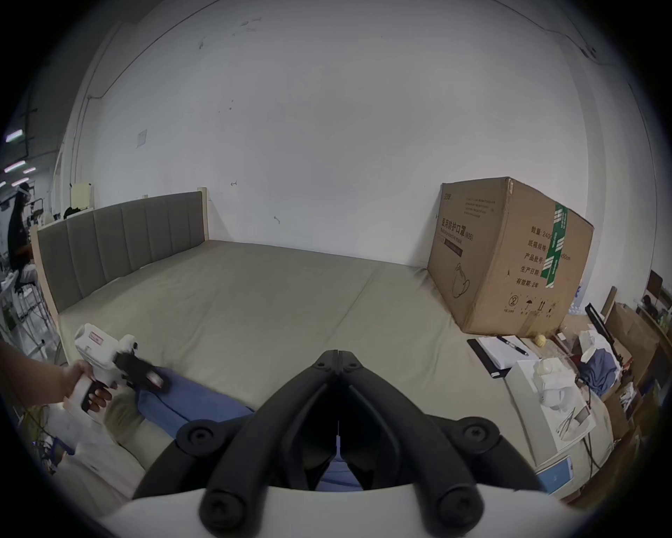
Point [312, 103] appears at a camera distance of 87.6 centimetres.
Depth comparison of point [387, 342] and point [207, 352]: the farther is point [387, 342].
The depth of point [307, 365] is 40.0 centimetres.
From where the picture was taken, point [292, 97] is about 87.3 centimetres away.
